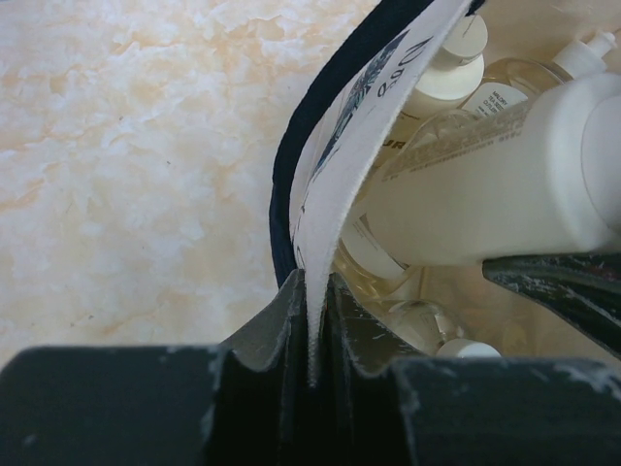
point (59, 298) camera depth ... 30.4 cm
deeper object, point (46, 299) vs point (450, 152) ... point (46, 299)
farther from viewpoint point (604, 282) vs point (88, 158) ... point (88, 158)
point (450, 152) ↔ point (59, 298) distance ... 31.3 cm
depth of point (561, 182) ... 11.6 cm
